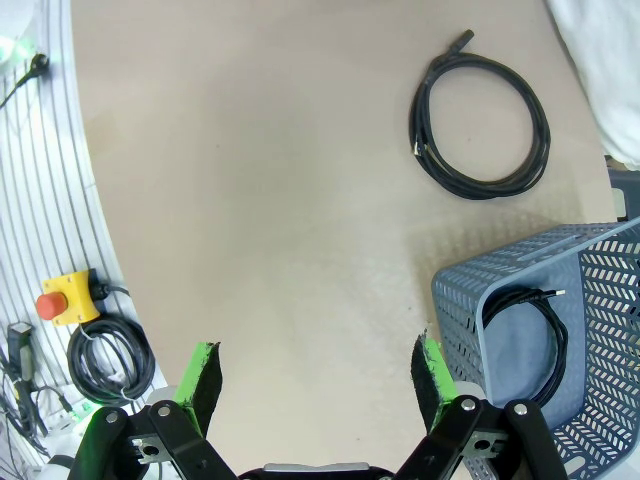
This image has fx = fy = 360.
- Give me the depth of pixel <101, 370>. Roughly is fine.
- 50 cm, roughly.
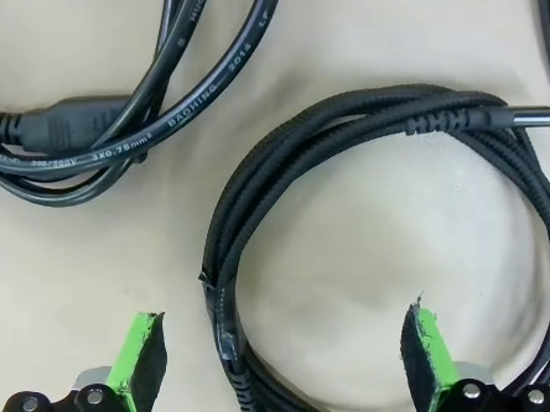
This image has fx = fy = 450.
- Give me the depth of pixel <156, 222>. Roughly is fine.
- 16 cm, roughly.
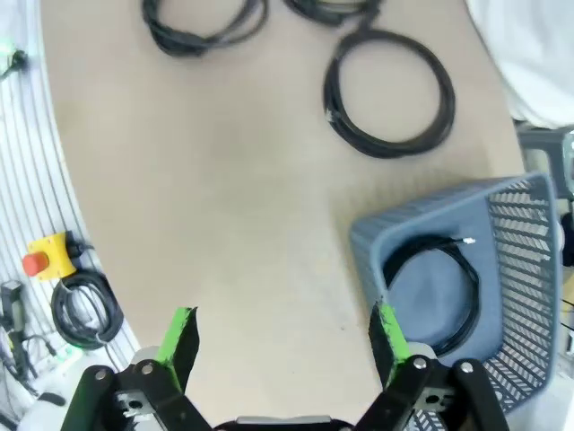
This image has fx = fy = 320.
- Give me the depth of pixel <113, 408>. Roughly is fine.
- 8 cm, roughly.
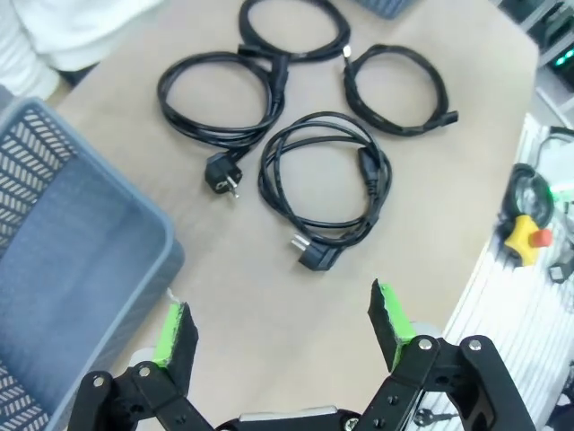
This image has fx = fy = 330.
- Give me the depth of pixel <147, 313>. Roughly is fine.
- 32 cm, roughly.
